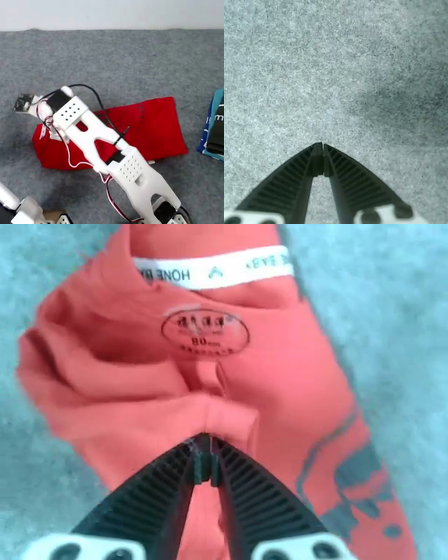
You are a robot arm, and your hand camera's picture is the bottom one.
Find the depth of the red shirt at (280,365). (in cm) Looks like 12.9 centimeters.
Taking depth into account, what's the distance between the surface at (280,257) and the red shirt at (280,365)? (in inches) 1.6 inches
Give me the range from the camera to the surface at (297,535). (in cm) I'd estimate 8.1 centimeters.
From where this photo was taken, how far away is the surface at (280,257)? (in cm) It's roughly 11.4 centimeters from the lens.
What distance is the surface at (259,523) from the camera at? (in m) Around 0.086 meters.
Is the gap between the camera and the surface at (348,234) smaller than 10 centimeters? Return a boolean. False
